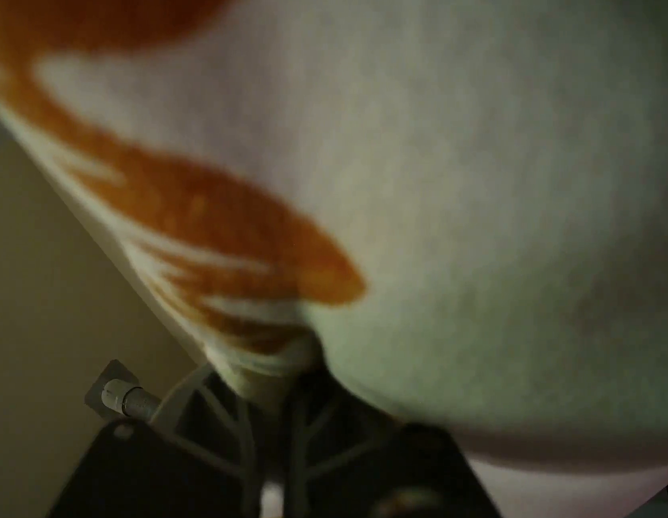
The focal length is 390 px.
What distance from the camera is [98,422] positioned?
6.100 ft

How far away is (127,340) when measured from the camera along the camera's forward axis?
2.028 meters

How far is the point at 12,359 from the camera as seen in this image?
56.38 inches

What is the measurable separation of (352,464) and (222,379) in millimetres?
37

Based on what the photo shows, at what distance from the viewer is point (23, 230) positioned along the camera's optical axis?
1.475 metres

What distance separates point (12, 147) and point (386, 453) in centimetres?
200.4

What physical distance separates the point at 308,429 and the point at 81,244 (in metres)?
2.080

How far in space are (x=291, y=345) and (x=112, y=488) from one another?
4.3 cm

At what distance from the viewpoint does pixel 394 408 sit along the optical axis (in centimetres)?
8.4

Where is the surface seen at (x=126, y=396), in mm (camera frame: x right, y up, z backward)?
(-1062, -727, -1865)

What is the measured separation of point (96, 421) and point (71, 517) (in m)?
2.323

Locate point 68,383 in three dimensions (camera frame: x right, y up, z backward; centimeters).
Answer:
(-129.8, -63.0, -169.7)

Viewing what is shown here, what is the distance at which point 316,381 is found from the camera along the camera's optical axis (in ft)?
0.305

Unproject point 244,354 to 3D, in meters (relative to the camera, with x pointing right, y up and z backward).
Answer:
(-0.019, -0.021, -0.082)

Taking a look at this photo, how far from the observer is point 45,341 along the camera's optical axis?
5.183ft

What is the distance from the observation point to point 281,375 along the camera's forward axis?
88 millimetres

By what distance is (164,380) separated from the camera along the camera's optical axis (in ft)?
7.520
